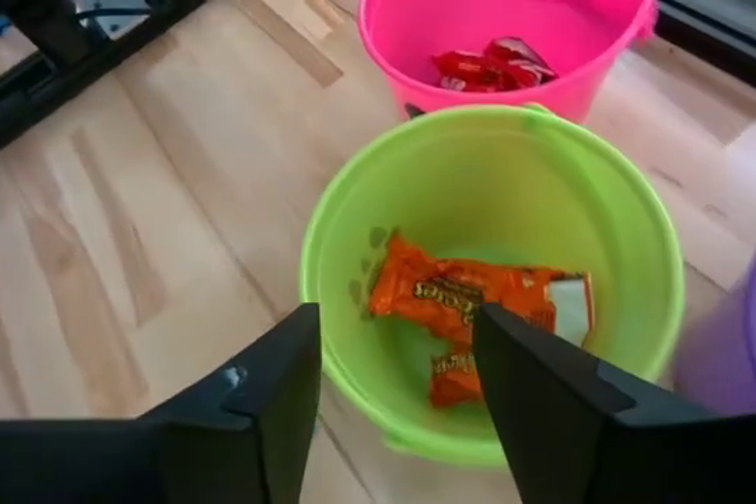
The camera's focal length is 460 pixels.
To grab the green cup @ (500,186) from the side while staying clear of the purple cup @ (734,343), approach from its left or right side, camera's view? left
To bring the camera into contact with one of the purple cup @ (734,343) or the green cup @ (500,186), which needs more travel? the green cup
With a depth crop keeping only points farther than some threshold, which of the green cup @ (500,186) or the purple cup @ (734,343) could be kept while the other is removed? the green cup
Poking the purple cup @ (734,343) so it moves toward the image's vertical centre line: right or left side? right
